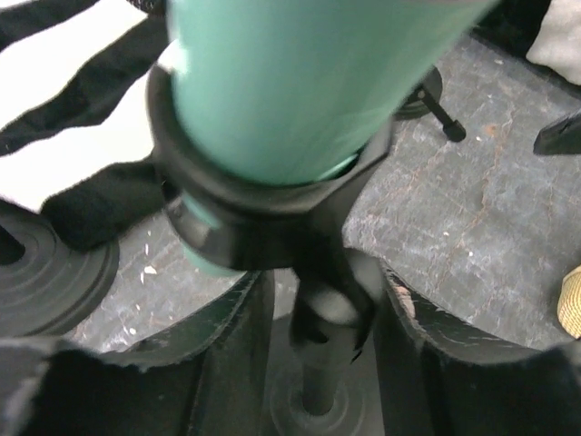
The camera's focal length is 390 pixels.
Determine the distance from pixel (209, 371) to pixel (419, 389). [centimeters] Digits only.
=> 3.4
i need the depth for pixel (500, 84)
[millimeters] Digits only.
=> 413
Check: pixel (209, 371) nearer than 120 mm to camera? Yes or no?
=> Yes.
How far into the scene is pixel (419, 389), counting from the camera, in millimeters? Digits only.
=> 63
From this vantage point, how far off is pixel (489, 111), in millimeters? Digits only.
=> 387
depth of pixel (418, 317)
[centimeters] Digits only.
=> 8.8
